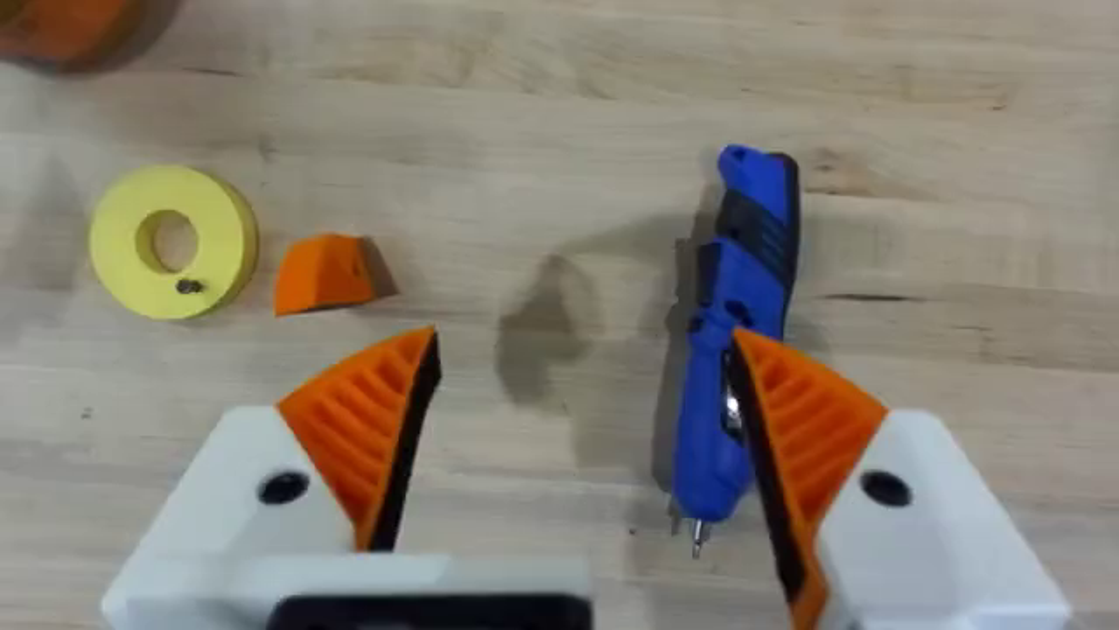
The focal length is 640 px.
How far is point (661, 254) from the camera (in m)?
0.381
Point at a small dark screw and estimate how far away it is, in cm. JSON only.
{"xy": [187, 287], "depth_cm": 36.3}
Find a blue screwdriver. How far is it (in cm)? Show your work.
Location: (747, 261)
Edges: (692, 522), (769, 154)
Apparent span = √((769 - 692)² + (522 - 154)²) = 376 px
Actual span ≈ 20.5 cm
Depth = focal length × actual span / apparent span = 640 × 20.5 / 376 = 34.9 cm
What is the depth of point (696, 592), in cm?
39.1
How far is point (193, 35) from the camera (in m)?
0.376
